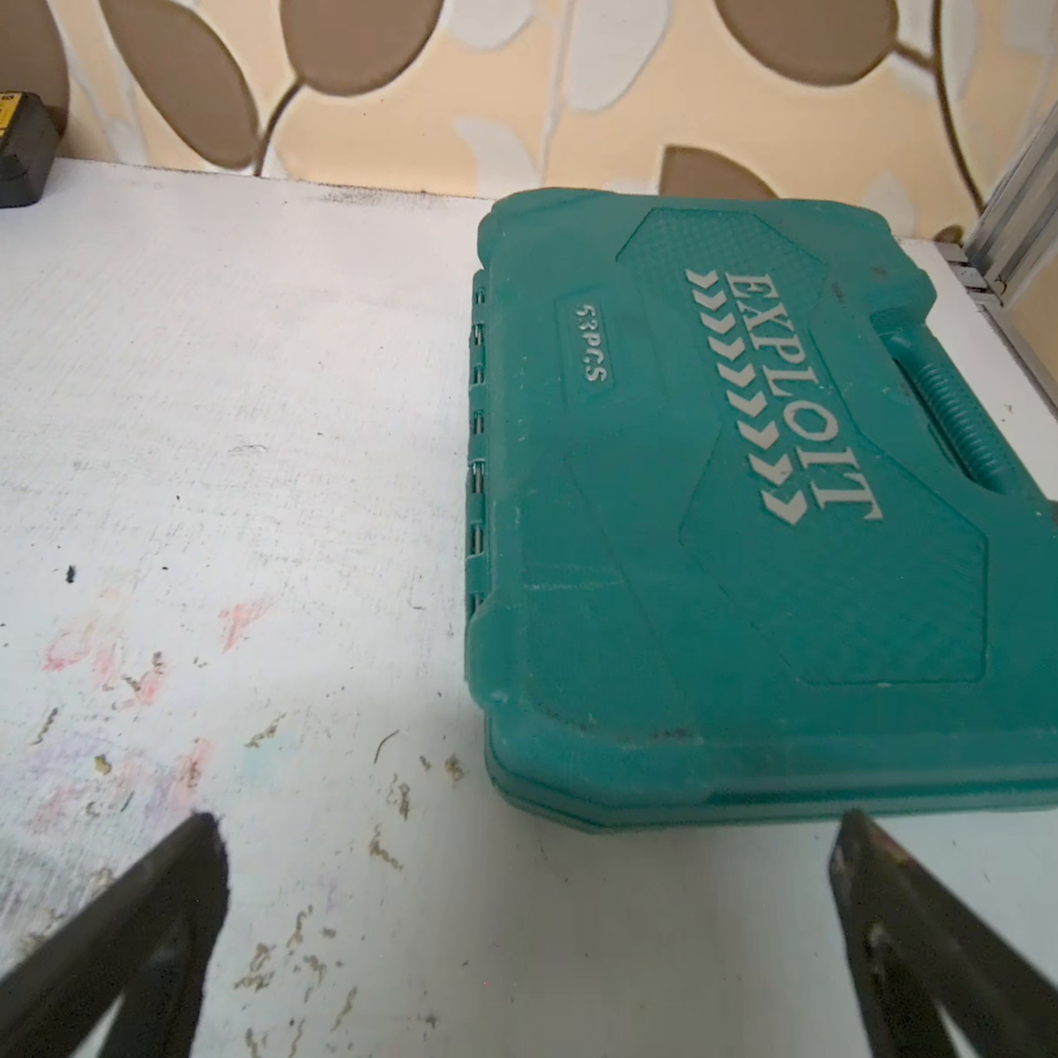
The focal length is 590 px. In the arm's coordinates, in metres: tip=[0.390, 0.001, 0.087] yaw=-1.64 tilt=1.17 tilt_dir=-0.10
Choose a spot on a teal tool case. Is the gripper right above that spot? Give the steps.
Teal tool case: pixel (769, 512)
Where the gripper would land: (511, 931)
Offset right in the picture ≈ 0.069 m
Offset up in the picture ≈ 0.089 m
Picture right, in the arm's axes = (cos(yaw), sin(yaw)) = (cos(-1.64), sin(-1.64)) = (-0.069, -0.998)
Picture up, in the arm's axes = (-sin(yaw), cos(yaw)) = (0.998, -0.069)
Move = offset right × picture right + offset up × picture up = 0.069 × (-0.069, -0.998) + 0.089 × (0.998, -0.069) = (0.084, -0.075) m
New position = tip + move = (0.390, 0.001) + (0.084, -0.075) = (0.474, -0.074) m
Length of the move = √(0.084² + (-0.075)²) = 0.113 m
Lined up (within 0.02 m)? 0.113 ≥ 0.02, so no
